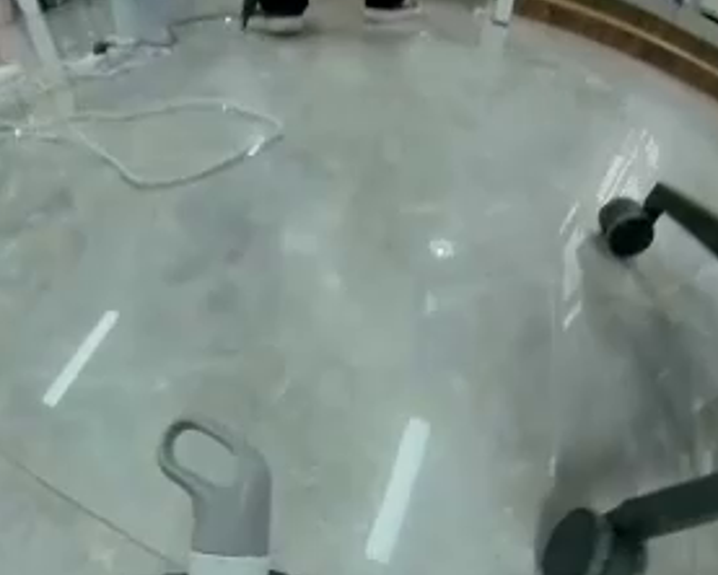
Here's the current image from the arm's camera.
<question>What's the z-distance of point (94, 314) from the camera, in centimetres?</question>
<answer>I'd say 33 centimetres.</answer>
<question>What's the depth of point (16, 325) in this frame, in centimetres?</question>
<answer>It's about 31 centimetres away.</answer>
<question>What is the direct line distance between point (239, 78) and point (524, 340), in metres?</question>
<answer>It's about 0.72 metres.</answer>
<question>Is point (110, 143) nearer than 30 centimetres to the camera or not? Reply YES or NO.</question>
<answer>NO.</answer>
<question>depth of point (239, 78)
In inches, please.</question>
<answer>I'd estimate 30 inches.</answer>
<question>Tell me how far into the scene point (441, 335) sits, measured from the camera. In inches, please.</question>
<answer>The depth is 14 inches.</answer>
